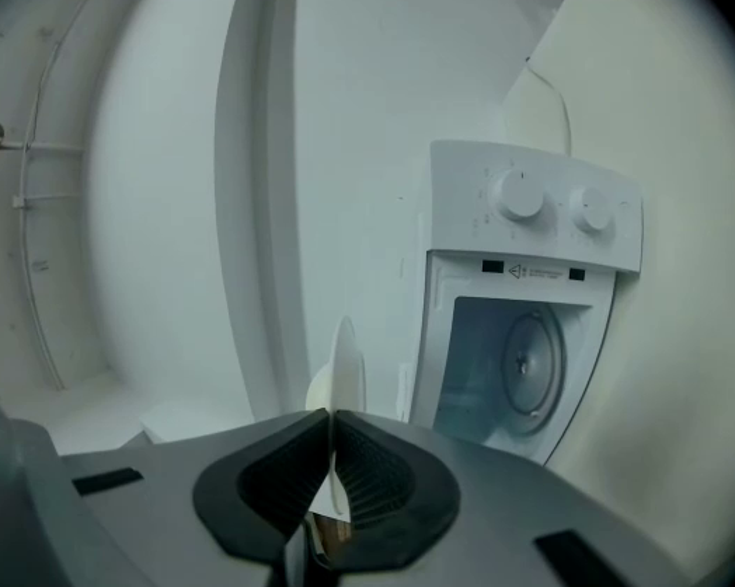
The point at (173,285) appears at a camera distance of 512 mm.
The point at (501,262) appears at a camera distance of 196 mm.
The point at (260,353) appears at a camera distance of 626 mm.
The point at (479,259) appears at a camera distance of 199 mm.
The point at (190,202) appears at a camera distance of 439 mm.
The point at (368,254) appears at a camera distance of 551 mm.
